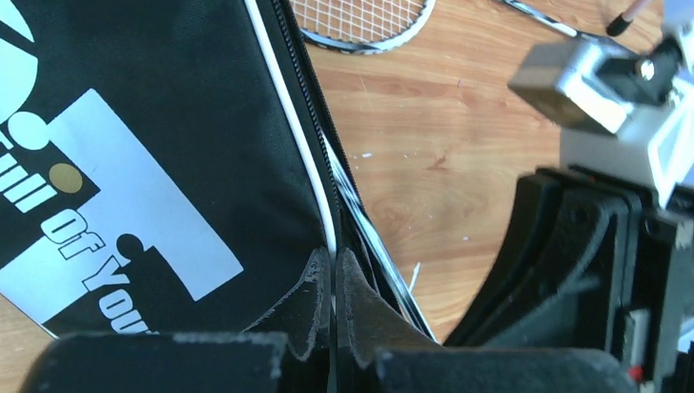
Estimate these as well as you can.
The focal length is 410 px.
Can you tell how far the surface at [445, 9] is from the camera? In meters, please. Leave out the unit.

0.364

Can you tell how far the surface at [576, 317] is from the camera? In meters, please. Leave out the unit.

0.187

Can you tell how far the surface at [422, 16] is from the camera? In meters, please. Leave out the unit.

0.338

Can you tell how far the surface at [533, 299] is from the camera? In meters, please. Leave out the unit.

0.181

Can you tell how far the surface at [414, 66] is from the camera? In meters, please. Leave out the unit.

0.340

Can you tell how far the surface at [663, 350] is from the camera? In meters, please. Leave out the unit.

0.173

